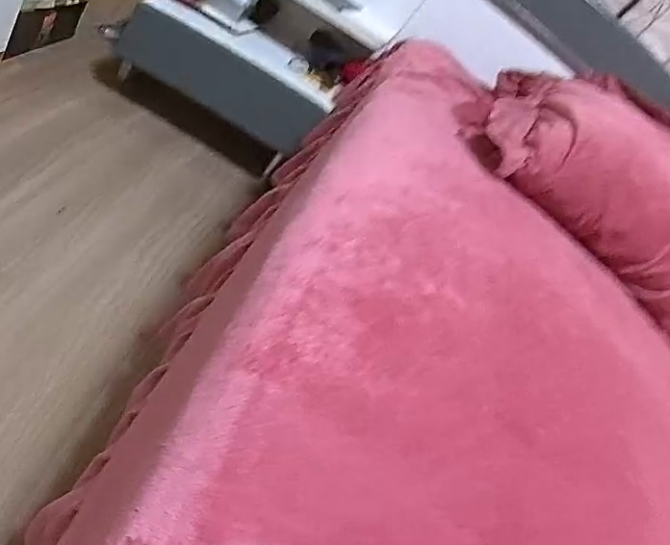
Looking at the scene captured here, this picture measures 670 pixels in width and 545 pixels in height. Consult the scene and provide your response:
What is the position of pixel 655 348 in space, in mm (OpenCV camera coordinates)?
(493, 93, 816)

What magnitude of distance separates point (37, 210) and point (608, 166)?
0.94 metres

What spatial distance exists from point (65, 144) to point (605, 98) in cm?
105.1

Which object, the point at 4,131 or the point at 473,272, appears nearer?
the point at 473,272

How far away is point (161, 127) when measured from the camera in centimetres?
138.3

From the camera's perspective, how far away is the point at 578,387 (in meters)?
0.52

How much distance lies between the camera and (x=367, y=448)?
308 millimetres

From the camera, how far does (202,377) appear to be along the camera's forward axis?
0.31 m

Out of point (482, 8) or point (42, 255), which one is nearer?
point (42, 255)

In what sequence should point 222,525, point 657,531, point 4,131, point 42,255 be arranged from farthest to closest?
point 4,131 → point 42,255 → point 657,531 → point 222,525

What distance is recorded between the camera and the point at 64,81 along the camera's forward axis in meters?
1.31

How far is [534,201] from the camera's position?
0.89m

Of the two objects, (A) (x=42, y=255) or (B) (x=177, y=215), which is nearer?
(A) (x=42, y=255)

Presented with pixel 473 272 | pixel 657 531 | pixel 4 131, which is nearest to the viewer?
pixel 657 531

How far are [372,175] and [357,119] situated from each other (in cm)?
21.1

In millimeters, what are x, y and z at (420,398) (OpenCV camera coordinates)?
(54, 78, 363)

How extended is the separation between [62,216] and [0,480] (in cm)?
52.9

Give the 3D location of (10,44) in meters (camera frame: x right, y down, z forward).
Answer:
(-0.752, -0.592, 1.206)

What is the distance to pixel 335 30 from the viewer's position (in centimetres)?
145.9

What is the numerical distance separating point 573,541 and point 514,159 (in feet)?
2.06

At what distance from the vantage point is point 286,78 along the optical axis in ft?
4.26

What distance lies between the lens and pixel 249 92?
4.309ft

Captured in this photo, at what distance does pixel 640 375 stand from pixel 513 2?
1.11 meters
